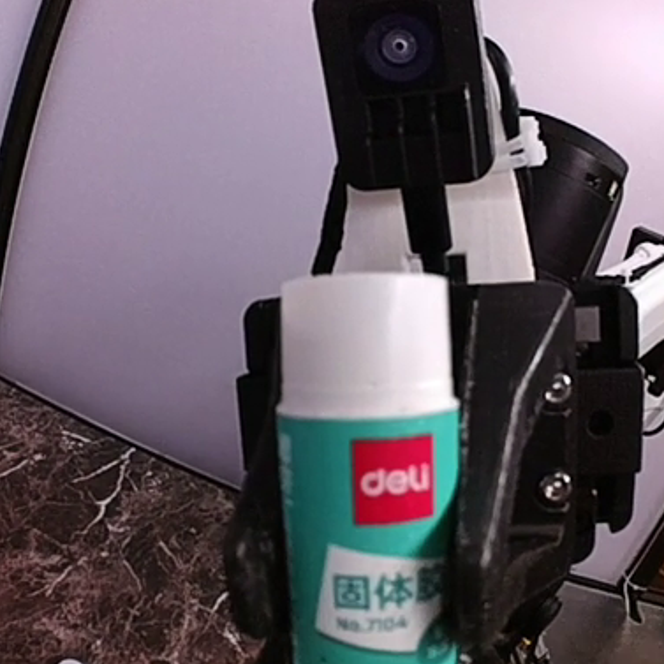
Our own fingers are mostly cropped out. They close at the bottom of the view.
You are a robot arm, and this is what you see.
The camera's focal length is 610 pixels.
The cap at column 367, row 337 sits 2.3 in from the gripper's fingertips.
